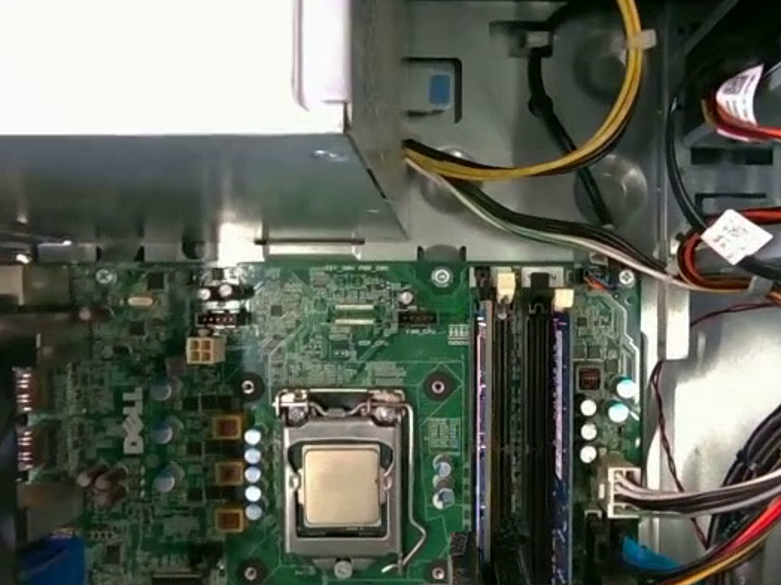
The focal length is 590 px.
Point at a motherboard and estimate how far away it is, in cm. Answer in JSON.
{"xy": [279, 435], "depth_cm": 23.3}
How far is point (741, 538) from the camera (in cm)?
18.5
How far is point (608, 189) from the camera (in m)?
0.244
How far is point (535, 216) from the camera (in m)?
0.234
